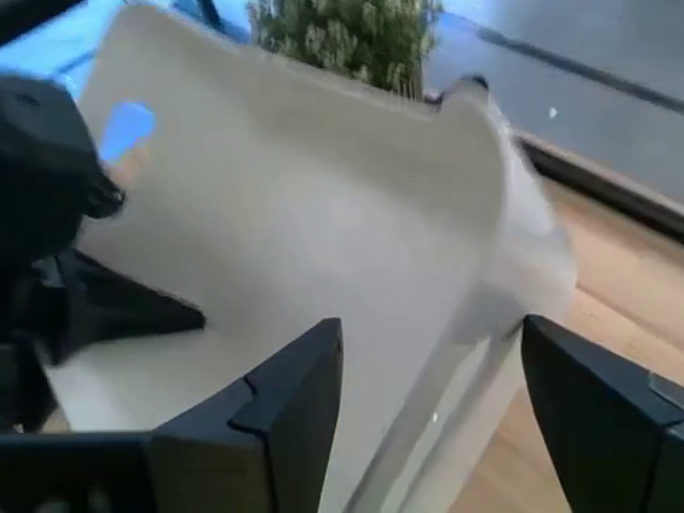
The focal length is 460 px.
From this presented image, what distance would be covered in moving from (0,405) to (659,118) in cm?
204.6

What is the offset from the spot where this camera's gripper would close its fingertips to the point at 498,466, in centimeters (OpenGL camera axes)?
(9.5, -13.9, -22.7)

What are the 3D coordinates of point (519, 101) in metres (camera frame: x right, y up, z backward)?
(0.725, 0.632, -1.818)

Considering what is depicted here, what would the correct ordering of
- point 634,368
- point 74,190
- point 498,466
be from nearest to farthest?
point 634,368 → point 74,190 → point 498,466

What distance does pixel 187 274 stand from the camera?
0.22 metres

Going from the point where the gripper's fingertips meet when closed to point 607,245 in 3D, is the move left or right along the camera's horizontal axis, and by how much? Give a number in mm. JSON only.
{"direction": "right", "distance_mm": 231}

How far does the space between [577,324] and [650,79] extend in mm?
1896

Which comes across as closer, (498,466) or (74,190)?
(74,190)

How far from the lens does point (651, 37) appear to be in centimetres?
188.3

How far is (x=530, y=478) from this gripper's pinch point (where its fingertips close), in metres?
0.29

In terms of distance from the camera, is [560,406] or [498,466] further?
[498,466]

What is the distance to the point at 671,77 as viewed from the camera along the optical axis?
1725mm

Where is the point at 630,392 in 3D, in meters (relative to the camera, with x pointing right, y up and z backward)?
(0.043, -0.020, -0.064)

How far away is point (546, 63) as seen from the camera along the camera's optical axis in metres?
1.92

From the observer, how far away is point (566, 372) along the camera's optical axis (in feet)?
0.26

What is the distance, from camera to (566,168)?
462mm

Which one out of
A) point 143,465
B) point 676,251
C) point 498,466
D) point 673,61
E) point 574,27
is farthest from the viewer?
point 574,27

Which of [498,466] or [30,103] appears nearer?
[30,103]

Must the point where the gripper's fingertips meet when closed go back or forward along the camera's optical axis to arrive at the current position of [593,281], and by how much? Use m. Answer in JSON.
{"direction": "forward", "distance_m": 0.292}

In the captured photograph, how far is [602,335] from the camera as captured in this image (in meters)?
0.37

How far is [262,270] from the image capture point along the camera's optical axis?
21.3cm

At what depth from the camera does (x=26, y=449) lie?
0.121ft

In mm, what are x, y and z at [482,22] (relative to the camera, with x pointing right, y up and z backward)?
(682, 1138, -2176)

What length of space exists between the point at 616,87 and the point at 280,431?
215.0 centimetres

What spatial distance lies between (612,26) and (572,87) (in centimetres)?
48.9

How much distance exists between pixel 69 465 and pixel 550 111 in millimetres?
2003
